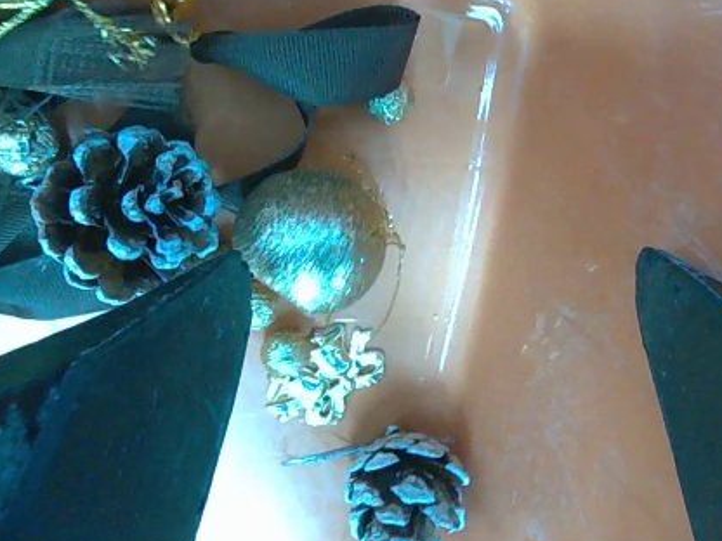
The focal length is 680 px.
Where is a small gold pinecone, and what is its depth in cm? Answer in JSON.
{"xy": [406, 501], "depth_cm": 20.2}
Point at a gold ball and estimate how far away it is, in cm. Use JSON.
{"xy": [311, 236], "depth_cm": 16.6}
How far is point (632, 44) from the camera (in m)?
0.158
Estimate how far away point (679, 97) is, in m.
0.146
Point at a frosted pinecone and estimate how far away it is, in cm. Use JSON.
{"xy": [125, 207], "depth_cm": 15.3}
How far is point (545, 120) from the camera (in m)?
0.188
